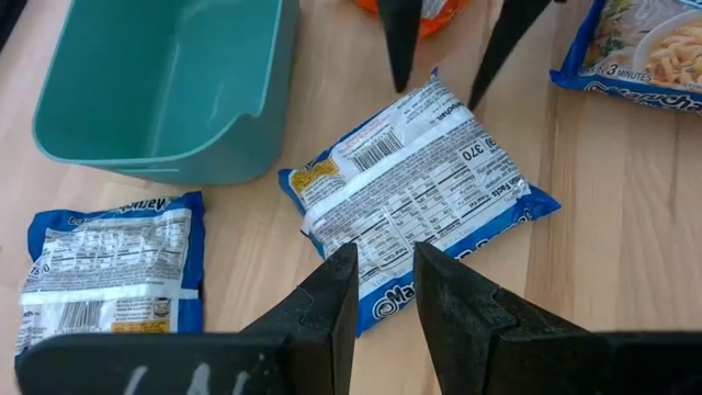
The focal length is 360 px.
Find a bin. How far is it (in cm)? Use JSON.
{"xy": [165, 82], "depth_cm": 30.8}
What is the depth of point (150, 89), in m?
0.298
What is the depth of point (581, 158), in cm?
21.7
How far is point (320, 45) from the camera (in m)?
0.287
